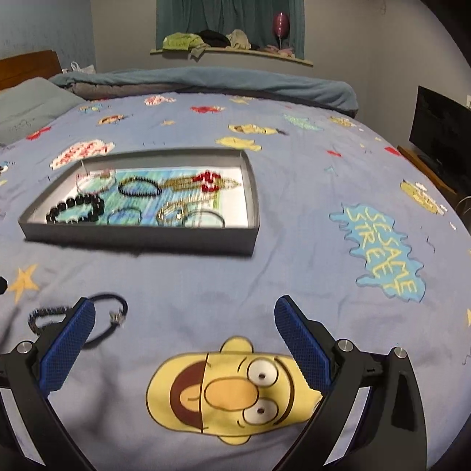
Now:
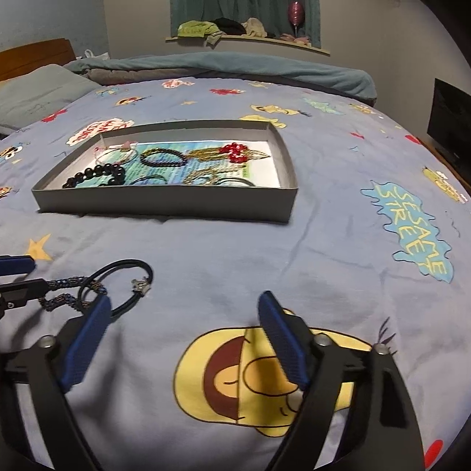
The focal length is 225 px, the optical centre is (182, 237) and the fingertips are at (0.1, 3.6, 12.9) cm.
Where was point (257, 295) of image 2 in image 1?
[217, 325]
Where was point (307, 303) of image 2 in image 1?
[262, 332]
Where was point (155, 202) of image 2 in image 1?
[130, 238]
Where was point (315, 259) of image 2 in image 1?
[274, 290]
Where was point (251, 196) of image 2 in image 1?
[216, 235]
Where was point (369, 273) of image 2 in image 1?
[328, 301]
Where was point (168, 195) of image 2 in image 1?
[142, 233]
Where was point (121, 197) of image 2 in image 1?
[100, 233]
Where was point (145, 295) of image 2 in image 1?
[121, 325]
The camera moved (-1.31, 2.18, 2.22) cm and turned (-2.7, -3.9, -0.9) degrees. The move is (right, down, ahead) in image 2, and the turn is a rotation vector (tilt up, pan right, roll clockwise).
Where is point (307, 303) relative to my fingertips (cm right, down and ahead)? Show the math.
Same point in image 1: (262, 332)
Lens distortion: too large to triangulate
Depth ~ 12.8 cm
Right of the camera ~ 8.3 cm
Down from the camera ~ 4.4 cm
Offset = (right, down, depth) - fingertips = (8.3, 4.4, 12.8) - (0.1, 3.6, 12.9) = (8.2, 0.8, -0.1) cm
Would closing now pinch that exact spot? no
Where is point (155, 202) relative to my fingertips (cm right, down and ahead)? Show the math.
Same point in image 1: (130, 238)
Lens distortion: small
Without the rotation = (130, 238) rotated by (2.7, 3.9, 0.9) degrees = (146, 227)
Shift in y = 227 - 202 = 25 px
Pixels from centre = 227 - 237 = -10 px
Depth = (focal length * move down - pixels from centre * move ahead) / shift = (225 * 2.18 - (-10) * 2.22) / 25 = (490.5 - (-22.2)) / 25 = 512.7 / 25 = 20.5 cm
Right of the camera = (x - centre x) * depth / focal length = (155 - 182) * 20.5 / 225 = -2.5 cm
Down from the camera = (y - centre y) * depth / focal length = (202 - 237) * 20.5 / 225 = -3.2 cm
Offset = (right, down, depth) - fingertips = (-2.5, -3.2, 20.5) - (0.1, 3.6, 12.9) = (-2.6, -6.8, 7.6) cm
Would closing now pinch that exact spot? no
